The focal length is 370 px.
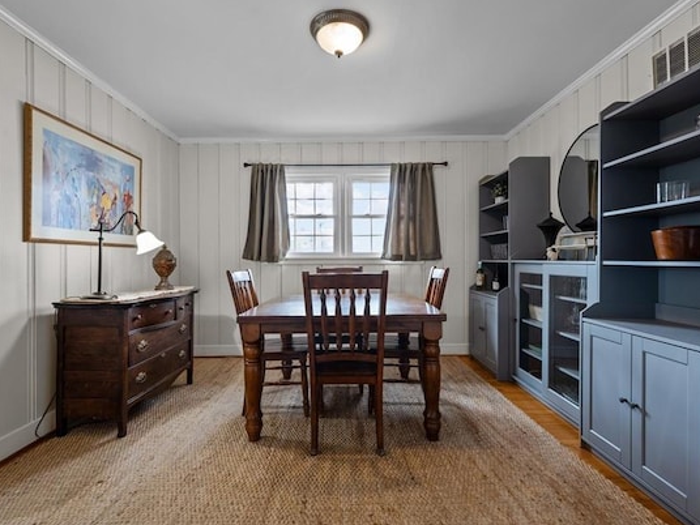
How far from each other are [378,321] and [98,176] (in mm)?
2367

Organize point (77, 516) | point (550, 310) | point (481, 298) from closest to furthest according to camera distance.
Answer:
point (77, 516)
point (550, 310)
point (481, 298)

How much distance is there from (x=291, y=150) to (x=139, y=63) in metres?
1.82

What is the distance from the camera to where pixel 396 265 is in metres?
4.17

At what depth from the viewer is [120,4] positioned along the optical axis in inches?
77.4

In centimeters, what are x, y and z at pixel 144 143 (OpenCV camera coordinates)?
(-196, -113, 345)

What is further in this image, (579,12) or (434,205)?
(434,205)

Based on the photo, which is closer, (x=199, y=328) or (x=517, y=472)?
(x=517, y=472)

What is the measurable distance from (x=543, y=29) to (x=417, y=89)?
993 mm

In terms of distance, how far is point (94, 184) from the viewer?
8.81 ft

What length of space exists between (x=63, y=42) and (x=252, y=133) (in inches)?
74.0

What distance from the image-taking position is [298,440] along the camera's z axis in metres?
2.19

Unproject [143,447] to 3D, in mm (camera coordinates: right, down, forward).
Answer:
(-1205, 1074, 2114)

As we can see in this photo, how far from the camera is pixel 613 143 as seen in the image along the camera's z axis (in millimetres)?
2035

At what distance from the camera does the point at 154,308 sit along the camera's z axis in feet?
8.50

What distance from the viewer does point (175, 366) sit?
9.50ft

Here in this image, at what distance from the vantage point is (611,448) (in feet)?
6.11

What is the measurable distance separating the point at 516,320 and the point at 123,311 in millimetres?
3017

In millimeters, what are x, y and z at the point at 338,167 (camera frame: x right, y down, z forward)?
(-132, -1079, 4197)

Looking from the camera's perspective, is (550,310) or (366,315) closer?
(366,315)

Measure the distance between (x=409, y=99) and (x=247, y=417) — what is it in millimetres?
2782

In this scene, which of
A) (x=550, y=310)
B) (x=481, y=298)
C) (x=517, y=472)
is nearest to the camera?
(x=517, y=472)

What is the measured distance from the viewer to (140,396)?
2.40m
